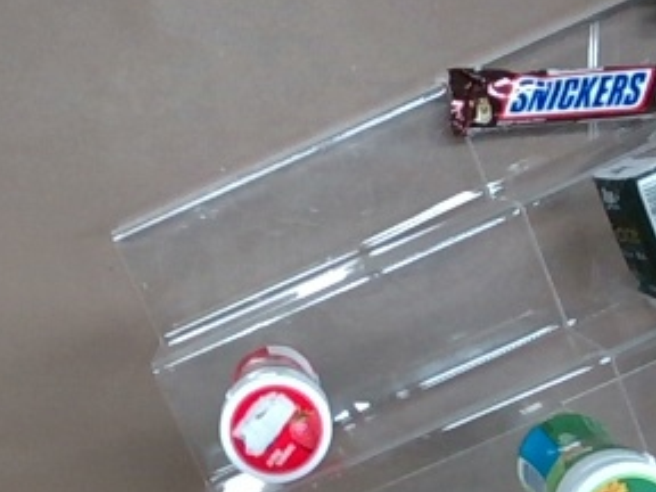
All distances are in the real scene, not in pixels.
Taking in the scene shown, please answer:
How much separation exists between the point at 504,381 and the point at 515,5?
0.783 ft

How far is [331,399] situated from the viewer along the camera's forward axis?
0.60 metres

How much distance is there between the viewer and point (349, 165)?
0.58 metres

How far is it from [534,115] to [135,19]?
252 mm

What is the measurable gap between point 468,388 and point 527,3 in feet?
0.81

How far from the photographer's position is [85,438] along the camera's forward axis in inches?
23.20

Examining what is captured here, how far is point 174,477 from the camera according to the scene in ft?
1.96

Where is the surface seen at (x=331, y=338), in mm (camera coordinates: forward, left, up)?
(591, -2, -61)

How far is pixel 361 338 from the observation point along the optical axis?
0.59 meters

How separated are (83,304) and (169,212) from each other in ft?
0.27

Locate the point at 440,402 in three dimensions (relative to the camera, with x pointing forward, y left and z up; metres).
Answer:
(0.589, -0.073, -0.102)

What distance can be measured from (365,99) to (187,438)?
0.24m

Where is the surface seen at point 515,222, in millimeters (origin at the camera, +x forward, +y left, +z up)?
(583, -119, 15)

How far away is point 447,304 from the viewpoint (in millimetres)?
595

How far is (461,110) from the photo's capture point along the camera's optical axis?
54.5 centimetres

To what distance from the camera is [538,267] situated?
592 millimetres

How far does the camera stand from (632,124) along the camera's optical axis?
0.57 m

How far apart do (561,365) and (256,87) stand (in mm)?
265
